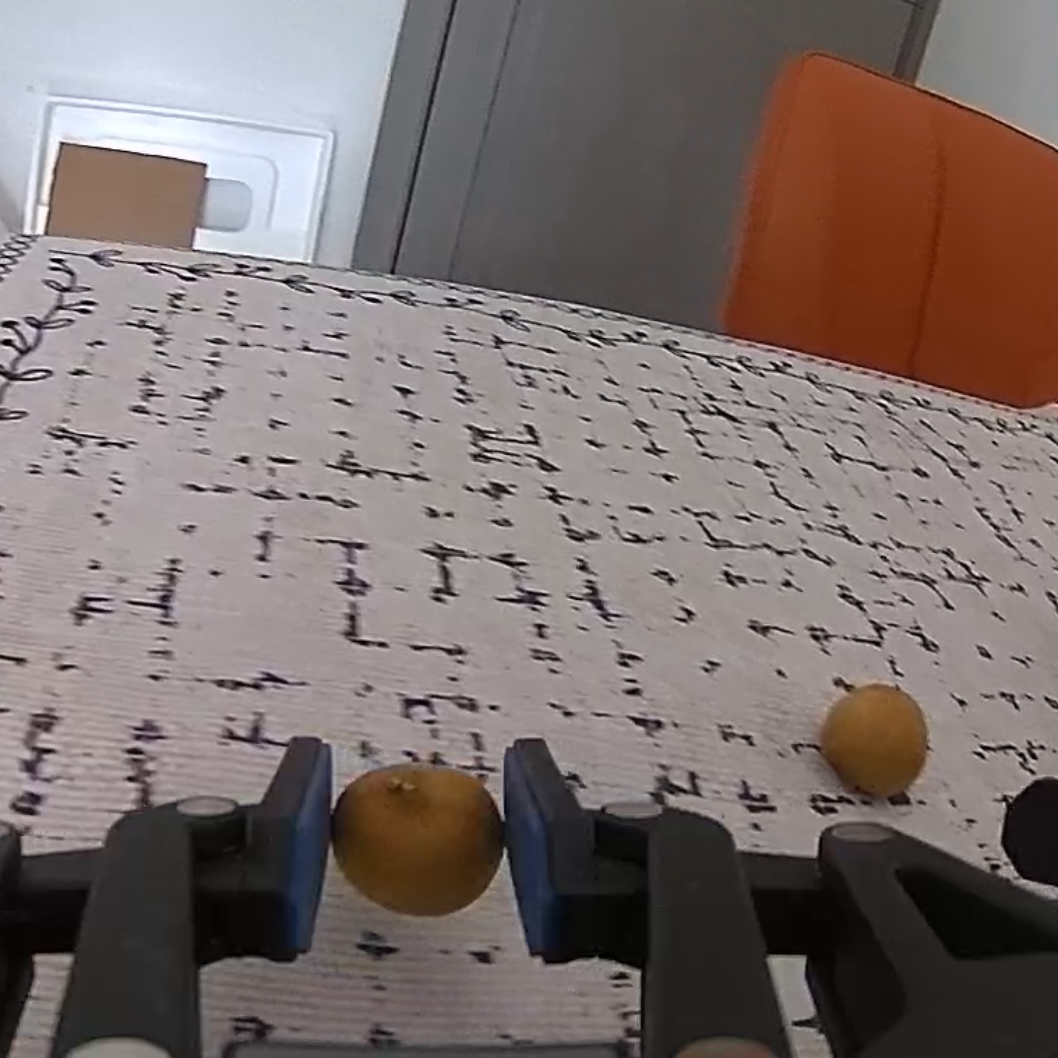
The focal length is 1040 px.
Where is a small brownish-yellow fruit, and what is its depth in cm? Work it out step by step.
Position in the image: (415, 829)
Opposite edges: (417, 766), (417, 916)
Span in the image = 916 - 766 = 150 px
Real span ≈ 2.0 cm
Depth = focal length * real span / span in the image = 1040 * 2.0 / 150 = 13.9 cm
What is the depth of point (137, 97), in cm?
149.6
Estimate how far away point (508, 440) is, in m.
0.35
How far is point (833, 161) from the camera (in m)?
0.69
